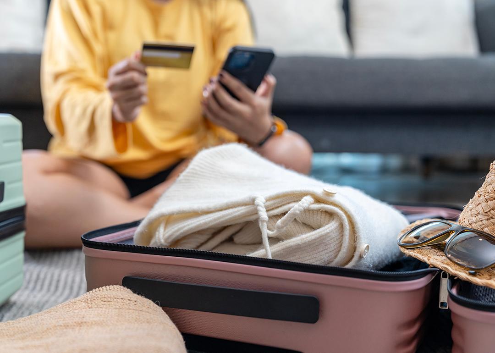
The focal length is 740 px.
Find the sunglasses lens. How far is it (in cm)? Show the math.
Position in the image: (425, 233)
Opposite edges: (401, 242), (448, 224)
Span in pixels = √((448 - 401)² + (242 - 224)²) = 50 px
Actual span ≈ 5.4 cm
Distance = focal length · actual span / span in pixels = 740 · 5.4 / 50 = 79.9 cm
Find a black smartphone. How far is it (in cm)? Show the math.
Position in the image: (248, 65)
Opposite edges: (222, 85), (274, 54)
Span in pixels = √((274 - 222)² + (85 - 54)²) = 61 px
Actual span ≈ 10.0 cm
Distance = focal length · actual span / span in pixels = 740 · 10.0 / 61 = 121.3 cm
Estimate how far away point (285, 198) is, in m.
0.793
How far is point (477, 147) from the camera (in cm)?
174.4
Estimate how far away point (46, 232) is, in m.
1.217
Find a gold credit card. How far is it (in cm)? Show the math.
Position in the image: (167, 55)
Opposite edges: (141, 53), (192, 57)
Span in pixels = √((192 - 141)² + (57 - 53)²) = 51 px
Actual span ≈ 7.8 cm
Distance = focal length · actual span / span in pixels = 740 · 7.8 / 51 = 113.2 cm
